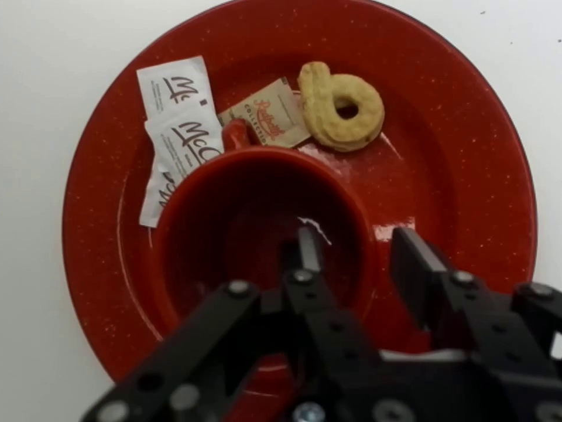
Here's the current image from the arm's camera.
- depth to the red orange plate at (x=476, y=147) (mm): 225
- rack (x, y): Rack not found
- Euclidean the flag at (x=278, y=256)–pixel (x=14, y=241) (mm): No flag in view
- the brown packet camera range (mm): 258
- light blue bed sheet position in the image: Not in view
